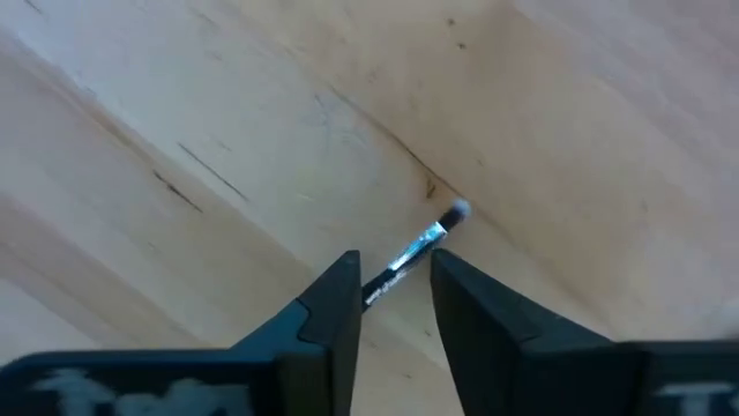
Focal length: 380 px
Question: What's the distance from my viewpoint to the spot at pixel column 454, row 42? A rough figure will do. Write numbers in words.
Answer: Four inches

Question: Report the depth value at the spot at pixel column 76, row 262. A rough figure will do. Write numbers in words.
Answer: Five inches

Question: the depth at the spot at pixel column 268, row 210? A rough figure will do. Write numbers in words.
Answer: Four inches

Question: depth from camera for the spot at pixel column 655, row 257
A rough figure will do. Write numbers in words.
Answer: Four inches

